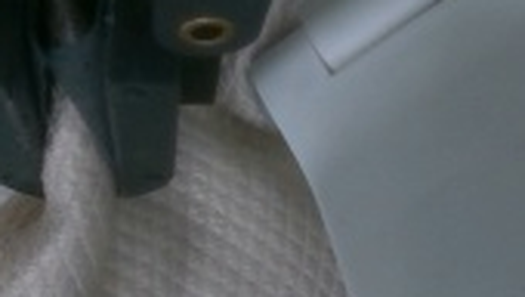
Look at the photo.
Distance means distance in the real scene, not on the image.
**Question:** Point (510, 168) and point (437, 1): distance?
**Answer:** About 0.027 m apart.

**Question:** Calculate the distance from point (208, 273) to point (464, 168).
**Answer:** approx 0.038 m

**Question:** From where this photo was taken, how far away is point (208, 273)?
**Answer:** 0.096 m.

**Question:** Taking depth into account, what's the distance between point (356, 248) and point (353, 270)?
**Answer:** That's roughly 0.003 m.

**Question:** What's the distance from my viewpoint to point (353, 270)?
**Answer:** The camera is 0.077 m from point (353, 270).

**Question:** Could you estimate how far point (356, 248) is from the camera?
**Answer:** 0.078 m or so.

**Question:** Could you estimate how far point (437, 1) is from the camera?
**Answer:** It's 0.091 m away.

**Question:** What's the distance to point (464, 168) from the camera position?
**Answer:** It's roughly 0.077 m from the lens.

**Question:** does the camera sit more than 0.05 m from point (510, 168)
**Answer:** yes

